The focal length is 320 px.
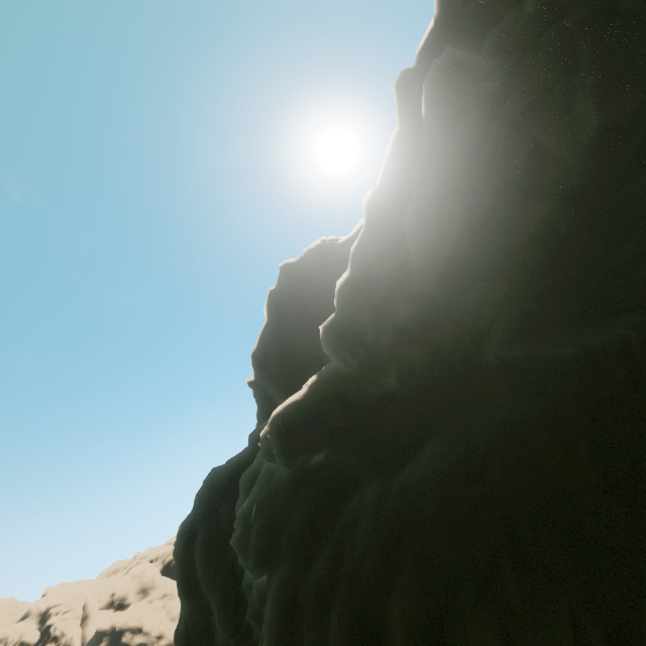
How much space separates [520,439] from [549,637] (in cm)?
283

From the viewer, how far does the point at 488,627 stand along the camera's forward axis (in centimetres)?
500

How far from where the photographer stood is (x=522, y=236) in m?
5.44

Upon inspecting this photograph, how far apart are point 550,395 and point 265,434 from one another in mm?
9350

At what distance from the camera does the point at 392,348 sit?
31.1 feet

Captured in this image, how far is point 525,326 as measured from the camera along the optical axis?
5887mm

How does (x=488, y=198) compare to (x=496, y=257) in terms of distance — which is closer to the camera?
(x=488, y=198)

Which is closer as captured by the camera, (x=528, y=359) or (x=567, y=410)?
(x=567, y=410)

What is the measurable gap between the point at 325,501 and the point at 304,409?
2684 millimetres

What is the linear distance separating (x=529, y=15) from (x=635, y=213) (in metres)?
3.21

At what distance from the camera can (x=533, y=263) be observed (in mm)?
5477

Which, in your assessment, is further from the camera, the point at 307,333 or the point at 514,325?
the point at 307,333

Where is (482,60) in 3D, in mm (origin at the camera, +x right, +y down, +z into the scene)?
(2641, -4341, 5332)

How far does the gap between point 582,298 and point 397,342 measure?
16.2 ft

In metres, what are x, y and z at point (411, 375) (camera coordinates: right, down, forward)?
(2.63, 1.58, 9.63)

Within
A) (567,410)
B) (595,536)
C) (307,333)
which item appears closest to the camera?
(595,536)

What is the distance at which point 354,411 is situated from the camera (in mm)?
10008

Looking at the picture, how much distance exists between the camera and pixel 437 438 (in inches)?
332

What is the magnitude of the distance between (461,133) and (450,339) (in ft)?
16.2

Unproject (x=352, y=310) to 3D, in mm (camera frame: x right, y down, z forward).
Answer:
(846, -358, 9172)

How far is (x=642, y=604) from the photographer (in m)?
4.07

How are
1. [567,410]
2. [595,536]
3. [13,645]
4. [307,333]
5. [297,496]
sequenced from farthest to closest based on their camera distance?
[13,645] → [307,333] → [297,496] → [567,410] → [595,536]

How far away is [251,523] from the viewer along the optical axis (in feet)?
35.7
